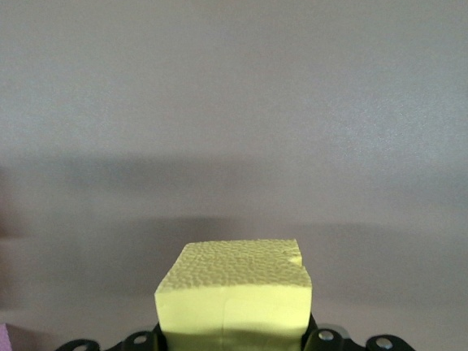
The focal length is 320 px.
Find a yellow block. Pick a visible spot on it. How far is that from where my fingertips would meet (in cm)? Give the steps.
Where the fingertips would meet: at (241, 305), depth: about 16.4 cm
Yellow block: at (233, 298), depth: about 11.3 cm
Ahead = object depth - fingertip depth = 11.3 - 16.4 = -5.1 cm
Right of the fingertips: about 0.1 cm
Down from the fingertips: about -2.1 cm
Total distance = sqrt(ahead^2 + right^2 + down^2) = sqrt((-5.1)^2 + 0.1^2 + (-2.1)^2) = 5.5 cm
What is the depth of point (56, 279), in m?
0.284
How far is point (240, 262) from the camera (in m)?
0.136
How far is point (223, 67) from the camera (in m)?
0.257
